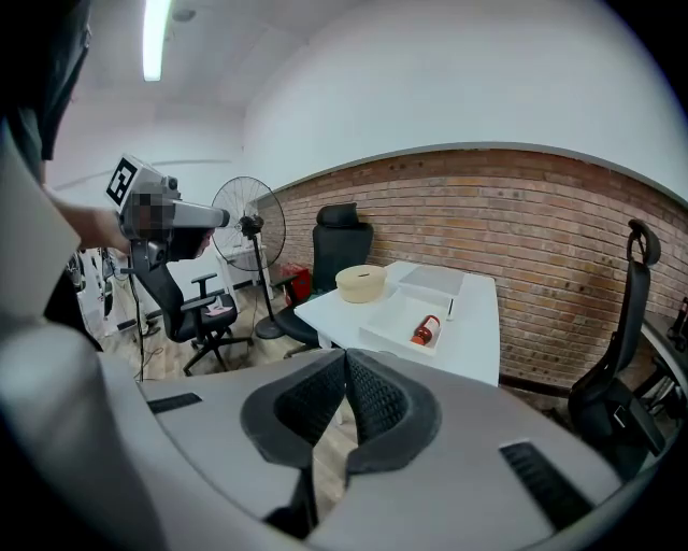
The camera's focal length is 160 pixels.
In terms of depth, which comes first from the camera: the shallow white box at (392, 320) or the surface at (221, 322)? Answer: shallow white box at (392, 320)
How far away does the white table at (477, 335) sit from the point where this was shot in millimetres? Number only. Answer: 366
How far does the small red bottle at (426, 329) lie from the point of view of this shot in millimetres? Number only. Answer: 350
Would you say the tan round roll at (360, 281) sits under 300 millimetres away from the camera? Answer: no
Pick the nearer of the surface at (218, 175) and the surface at (388, 322). Answer: surface at (388, 322)
Camera distance of the surface at (403, 271) in millimetres? Number only. Answer: 895
Which is farther from the spot the photo was taken from, the surface at (440, 313) or the surface at (496, 246)? Answer: surface at (496, 246)
